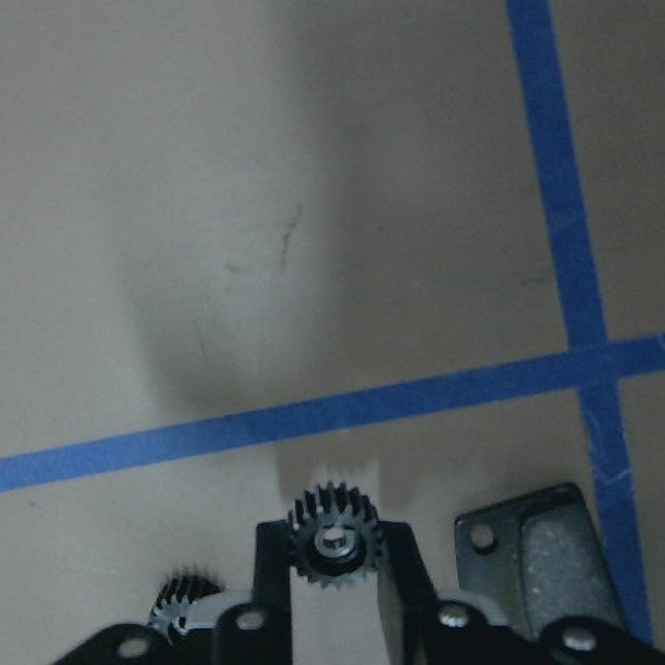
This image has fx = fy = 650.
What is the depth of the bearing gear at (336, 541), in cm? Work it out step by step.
Actual span ≈ 2.3 cm
Edge pixels: (332, 483), (339, 584)
Apparent span = √((339 - 332)² + (584 - 483)²) = 101 px
Depth = focal length · actual span / apparent span = 650 · 2.3 / 101 = 14.8 cm
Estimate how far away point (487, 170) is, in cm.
16.7
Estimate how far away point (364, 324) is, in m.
0.176
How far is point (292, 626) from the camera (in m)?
0.111
